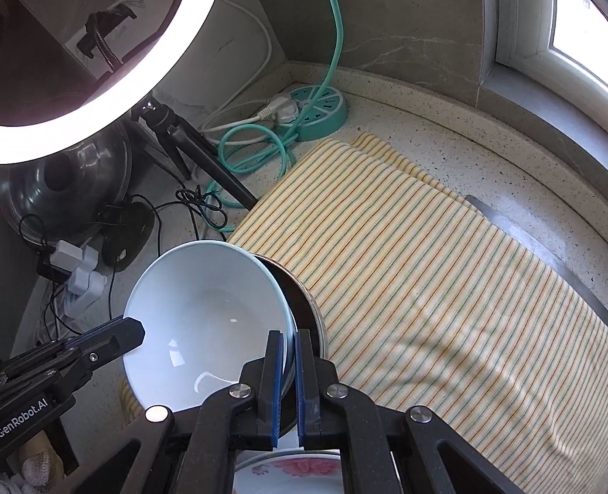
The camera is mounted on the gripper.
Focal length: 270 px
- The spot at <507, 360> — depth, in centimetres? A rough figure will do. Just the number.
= 17
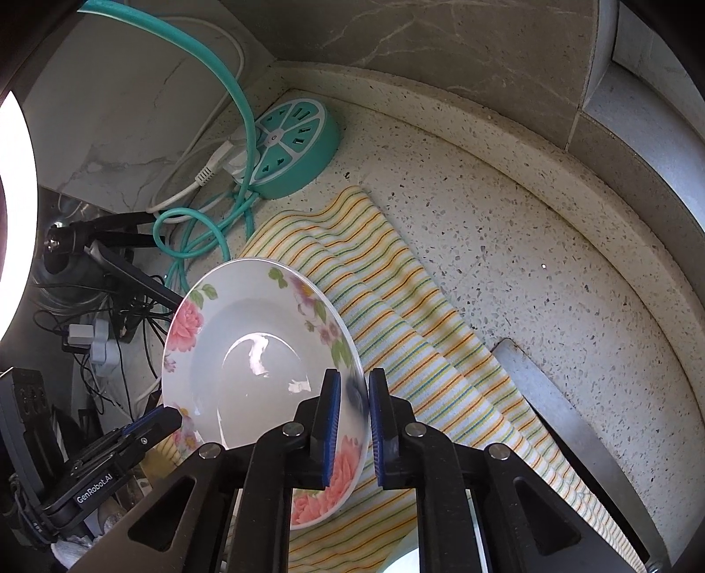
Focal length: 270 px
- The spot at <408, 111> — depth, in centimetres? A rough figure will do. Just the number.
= 18
